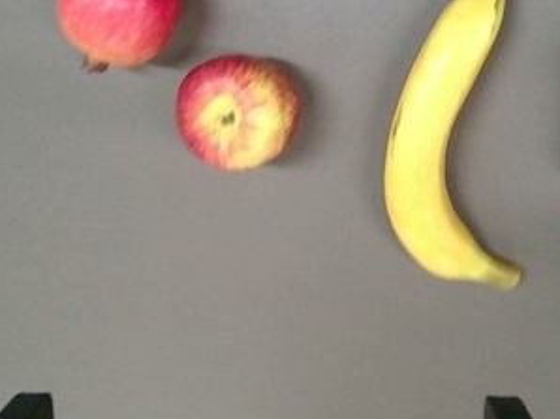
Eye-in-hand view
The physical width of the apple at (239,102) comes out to 7.5 cm.
